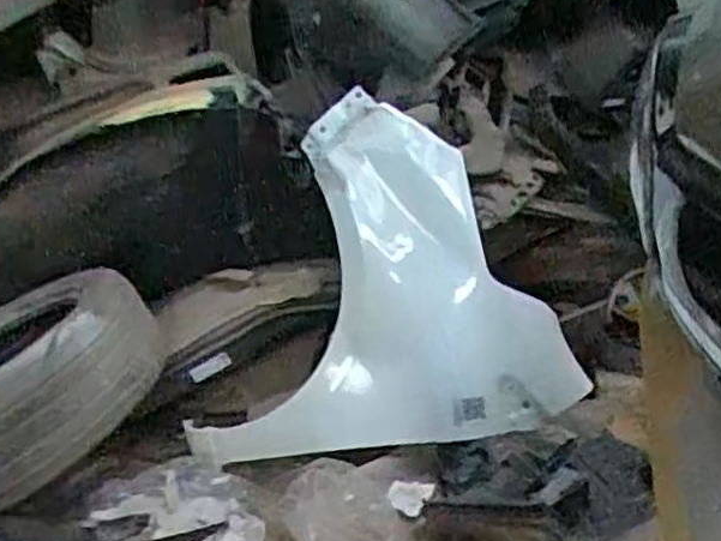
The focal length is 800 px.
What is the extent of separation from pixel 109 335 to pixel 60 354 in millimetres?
138

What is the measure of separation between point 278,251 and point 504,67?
0.835 metres

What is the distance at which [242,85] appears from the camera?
2.011 metres

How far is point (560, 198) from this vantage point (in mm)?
2063

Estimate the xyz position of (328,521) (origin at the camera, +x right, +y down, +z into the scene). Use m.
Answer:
(-0.058, 0.447, 1.425)

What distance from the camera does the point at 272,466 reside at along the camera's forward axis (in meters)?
1.733

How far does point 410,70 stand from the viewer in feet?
8.476

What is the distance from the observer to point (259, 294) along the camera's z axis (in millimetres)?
1914

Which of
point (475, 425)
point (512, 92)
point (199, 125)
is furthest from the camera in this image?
point (512, 92)

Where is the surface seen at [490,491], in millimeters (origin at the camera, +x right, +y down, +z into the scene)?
(217, 370, 1339)

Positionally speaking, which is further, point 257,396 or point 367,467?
point 257,396

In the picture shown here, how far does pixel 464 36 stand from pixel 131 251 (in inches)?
42.33

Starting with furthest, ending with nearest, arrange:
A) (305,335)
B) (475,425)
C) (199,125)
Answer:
(305,335), (199,125), (475,425)

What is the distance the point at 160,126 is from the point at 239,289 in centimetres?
43.7

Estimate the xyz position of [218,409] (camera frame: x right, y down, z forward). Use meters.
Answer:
(-0.366, 0.360, 2.061)

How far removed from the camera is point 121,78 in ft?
8.195

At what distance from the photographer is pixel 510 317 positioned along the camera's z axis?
65.36 inches

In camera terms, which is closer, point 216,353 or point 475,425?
point 475,425

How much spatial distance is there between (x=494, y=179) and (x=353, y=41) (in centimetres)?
86.6

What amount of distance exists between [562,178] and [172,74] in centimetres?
128.8

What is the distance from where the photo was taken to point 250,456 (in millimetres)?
1741

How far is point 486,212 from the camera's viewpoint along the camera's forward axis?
173.0cm

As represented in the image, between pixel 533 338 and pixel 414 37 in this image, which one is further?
pixel 414 37
